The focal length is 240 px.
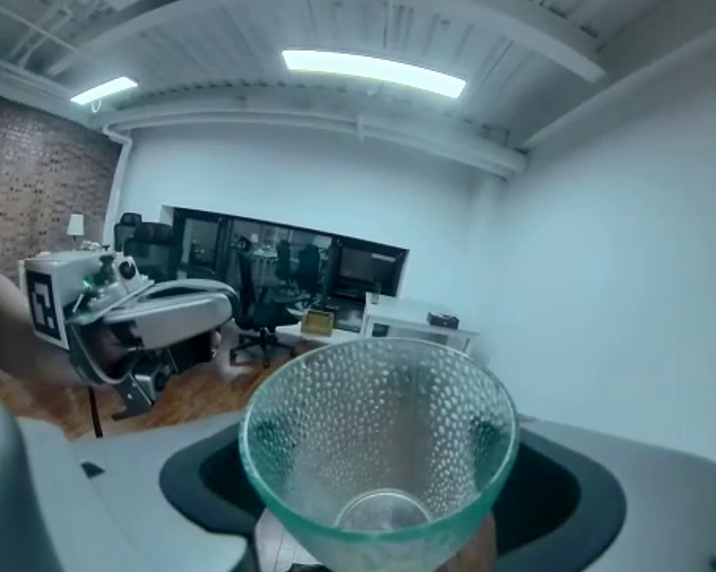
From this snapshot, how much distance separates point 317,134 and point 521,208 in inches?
80.44

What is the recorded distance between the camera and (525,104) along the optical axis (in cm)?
133.2

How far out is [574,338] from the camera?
0.885 metres

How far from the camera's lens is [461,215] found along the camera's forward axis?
7.402ft

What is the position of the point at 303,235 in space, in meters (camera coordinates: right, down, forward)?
(-0.605, -0.558, 2.602)

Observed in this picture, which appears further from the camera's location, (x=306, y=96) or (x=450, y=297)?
(x=450, y=297)

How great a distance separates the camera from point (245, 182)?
2366 mm

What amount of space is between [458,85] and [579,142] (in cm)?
79.0

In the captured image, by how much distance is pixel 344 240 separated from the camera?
2585mm

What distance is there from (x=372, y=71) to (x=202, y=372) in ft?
7.060

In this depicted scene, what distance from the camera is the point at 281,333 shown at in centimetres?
252.1

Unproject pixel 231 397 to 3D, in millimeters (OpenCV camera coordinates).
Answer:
(-808, 694, 1337)

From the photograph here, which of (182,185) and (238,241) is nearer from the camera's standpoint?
(238,241)

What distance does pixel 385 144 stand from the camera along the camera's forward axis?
2.204 meters

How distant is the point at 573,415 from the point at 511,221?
1.451 meters

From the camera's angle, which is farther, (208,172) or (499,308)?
(208,172)

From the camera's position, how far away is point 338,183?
91.04 inches

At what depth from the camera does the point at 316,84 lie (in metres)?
1.833

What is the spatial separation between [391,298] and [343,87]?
2.058 metres

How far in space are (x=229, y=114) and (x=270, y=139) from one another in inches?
21.92

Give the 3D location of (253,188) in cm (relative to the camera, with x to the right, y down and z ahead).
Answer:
(-112.9, -104.1, 237.5)

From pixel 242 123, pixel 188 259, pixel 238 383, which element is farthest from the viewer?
pixel 188 259

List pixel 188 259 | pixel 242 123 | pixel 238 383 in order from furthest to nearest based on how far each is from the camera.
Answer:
pixel 188 259, pixel 242 123, pixel 238 383
